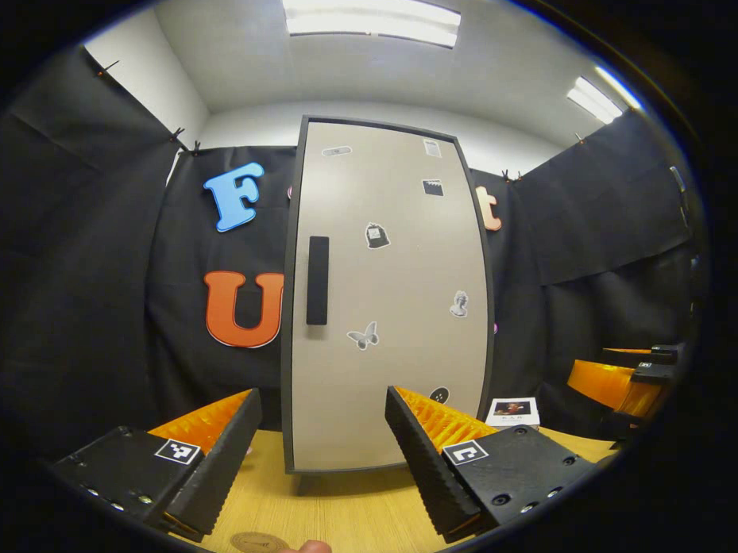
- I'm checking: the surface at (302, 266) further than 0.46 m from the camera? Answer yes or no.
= No.
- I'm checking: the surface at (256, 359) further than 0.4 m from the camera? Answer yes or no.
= Yes.
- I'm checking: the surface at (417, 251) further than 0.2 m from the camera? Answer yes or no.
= Yes.
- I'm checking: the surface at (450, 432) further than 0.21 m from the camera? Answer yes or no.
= No.
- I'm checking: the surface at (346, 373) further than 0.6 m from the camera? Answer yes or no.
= No.
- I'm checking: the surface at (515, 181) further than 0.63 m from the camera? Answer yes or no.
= Yes.
